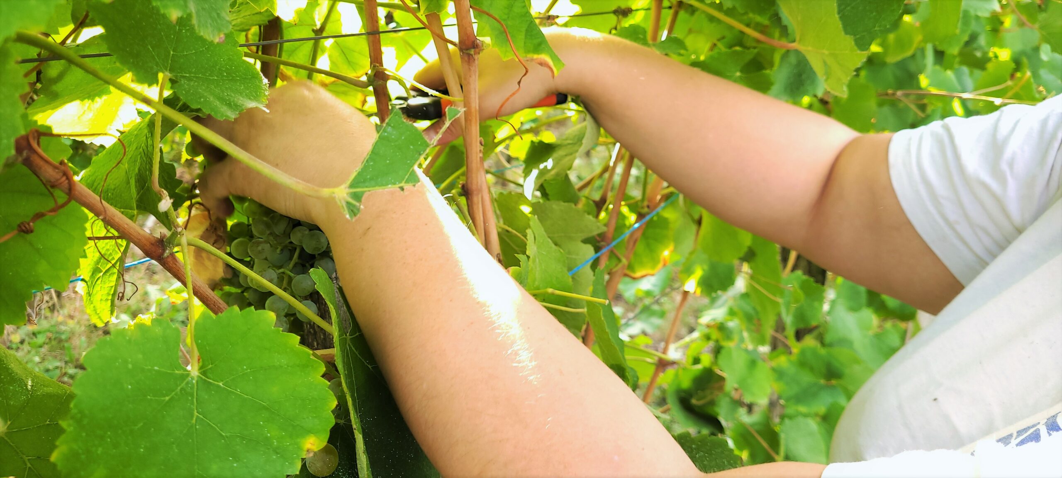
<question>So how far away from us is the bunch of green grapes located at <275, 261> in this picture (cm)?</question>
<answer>59.0 cm</answer>
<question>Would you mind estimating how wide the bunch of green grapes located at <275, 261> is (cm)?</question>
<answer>8.7 cm</answer>
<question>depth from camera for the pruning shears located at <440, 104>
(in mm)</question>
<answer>668 mm</answer>
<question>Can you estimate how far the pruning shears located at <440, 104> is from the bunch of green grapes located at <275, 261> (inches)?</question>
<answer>7.1 in</answer>
